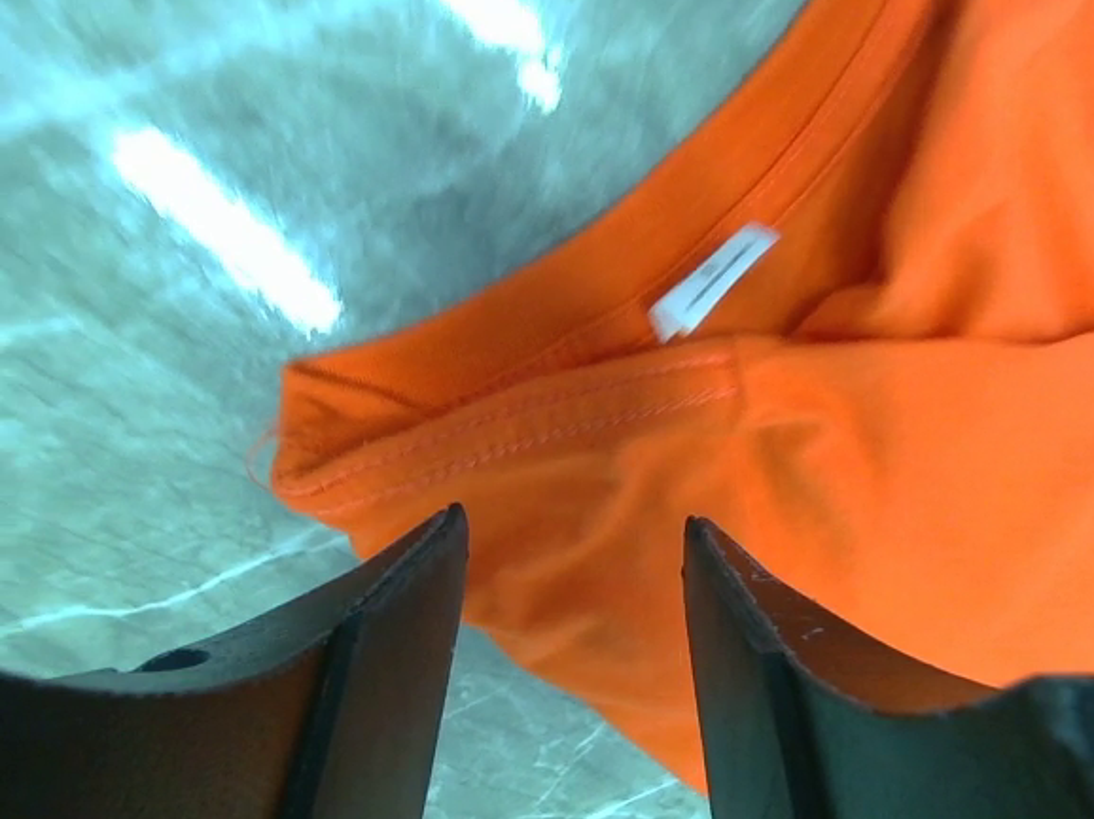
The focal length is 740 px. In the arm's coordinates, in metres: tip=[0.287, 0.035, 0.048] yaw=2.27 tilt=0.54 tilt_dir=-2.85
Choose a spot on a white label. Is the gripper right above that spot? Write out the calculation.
White label: pixel (691, 299)
Where the gripper would land: (550, 470)
Error right in the image ≈ 0.031 m
Error up in the image ≈ 0.041 m
Image right, in the arm's axes = (cos(yaw), sin(yaw)) = (cos(2.27), sin(2.27)) = (-0.644, 0.765)
Image up, in the arm's axes = (-sin(yaw), cos(yaw)) = (-0.765, -0.644)
Move = error right × image right + error up × image up = 0.031 × (-0.644, 0.765) + 0.041 × (-0.765, -0.644) = (-0.051, -0.003) m
New position = tip + move = (0.287, 0.035) + (-0.051, -0.003) = (0.236, 0.032) m
Distance to move = √((-0.051)² + (-0.003)²) = 0.051 m
Lined up (within 0.02 m)? 0.051 ≥ 0.02, so no
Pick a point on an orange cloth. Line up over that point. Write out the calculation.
Orange cloth: pixel (939, 409)
Where the gripper would land: (550, 470)
Error right in the image ≈ 0.097 m
Error up in the image ≈ 0.011 m
Image right, in the arm's axes = (cos(yaw), sin(yaw)) = (cos(2.27), sin(2.27)) = (-0.644, 0.765)
Image up, in the arm's axes = (-sin(yaw), cos(yaw)) = (-0.765, -0.644)
Move = error right × image right + error up × image up = 0.097 × (-0.644, 0.765) + 0.011 × (-0.765, -0.644) = (-0.071, 0.067) m
New position = tip + move = (0.287, 0.035) + (-0.071, 0.067) = (0.216, 0.102) m
Distance to move = √((-0.071)² + 0.067²) = 0.098 m
Lined up before the move (within 0.02 m)? 0.098 ≥ 0.02, so no
